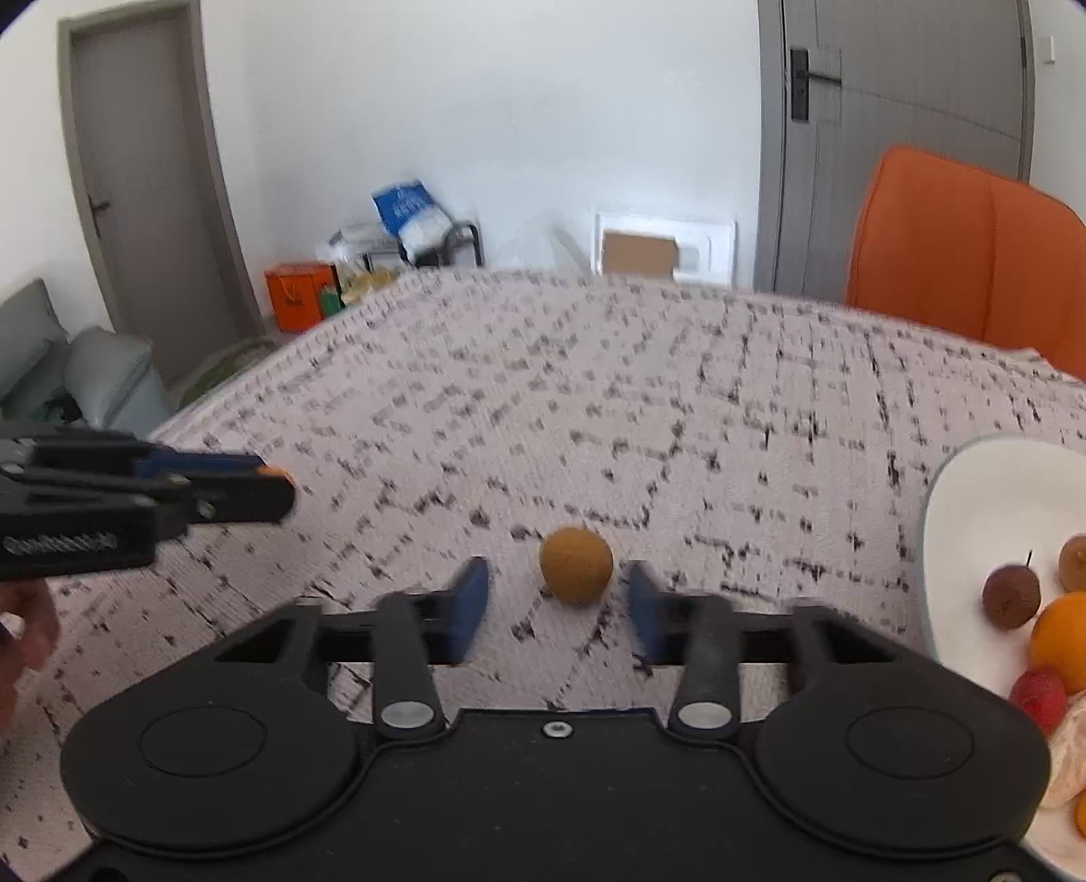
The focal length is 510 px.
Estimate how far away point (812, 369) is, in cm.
27.9
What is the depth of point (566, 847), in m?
0.037
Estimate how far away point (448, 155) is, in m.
1.621
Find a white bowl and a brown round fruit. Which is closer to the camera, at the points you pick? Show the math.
White bowl: pixel (951, 516), depth: about 14.1 cm
Brown round fruit: pixel (575, 565), depth: about 16.2 cm
Compare the depths: 14.1 < 16.2
Answer: white bowl
